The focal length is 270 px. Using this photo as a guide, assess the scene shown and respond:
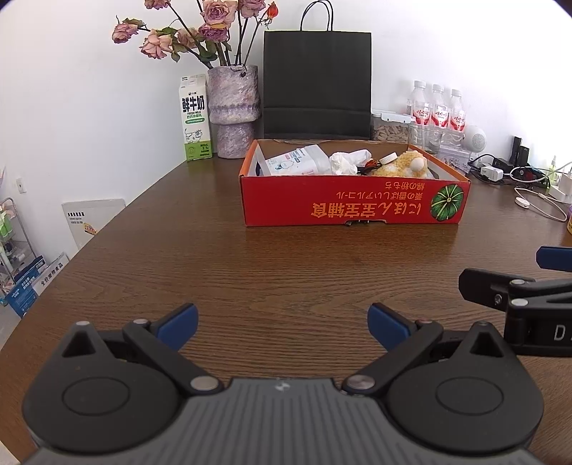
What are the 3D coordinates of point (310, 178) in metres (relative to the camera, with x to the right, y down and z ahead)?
(0.032, -0.073, 0.311)

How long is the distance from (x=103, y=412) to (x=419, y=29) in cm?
88.0

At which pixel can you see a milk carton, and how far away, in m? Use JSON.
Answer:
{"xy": [195, 118], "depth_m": 0.617}

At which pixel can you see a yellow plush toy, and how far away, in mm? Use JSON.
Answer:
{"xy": [404, 166], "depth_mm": 367}

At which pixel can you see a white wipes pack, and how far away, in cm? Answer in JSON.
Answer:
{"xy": [297, 163], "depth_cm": 32.4}

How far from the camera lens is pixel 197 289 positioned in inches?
9.95

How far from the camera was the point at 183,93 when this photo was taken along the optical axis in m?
0.58

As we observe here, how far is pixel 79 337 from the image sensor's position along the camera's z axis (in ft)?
0.23

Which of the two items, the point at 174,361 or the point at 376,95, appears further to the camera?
the point at 376,95

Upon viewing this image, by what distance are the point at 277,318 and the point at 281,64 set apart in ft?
1.85

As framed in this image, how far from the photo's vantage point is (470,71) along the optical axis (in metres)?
0.53

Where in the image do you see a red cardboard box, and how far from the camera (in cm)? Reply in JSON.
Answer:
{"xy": [354, 200], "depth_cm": 32.9}

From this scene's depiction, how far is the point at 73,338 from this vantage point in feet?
0.22

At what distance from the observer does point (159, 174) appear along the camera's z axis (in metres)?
0.82

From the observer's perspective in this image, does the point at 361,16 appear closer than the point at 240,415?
No

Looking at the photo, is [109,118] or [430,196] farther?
[109,118]

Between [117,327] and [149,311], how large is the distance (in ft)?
0.12

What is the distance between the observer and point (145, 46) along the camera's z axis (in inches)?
15.75

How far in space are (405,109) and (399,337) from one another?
2.427ft

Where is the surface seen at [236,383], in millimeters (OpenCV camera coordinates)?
(-12, 35, 58)

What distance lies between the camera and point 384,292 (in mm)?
244

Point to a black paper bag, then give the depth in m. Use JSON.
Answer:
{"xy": [316, 84], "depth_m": 0.541}
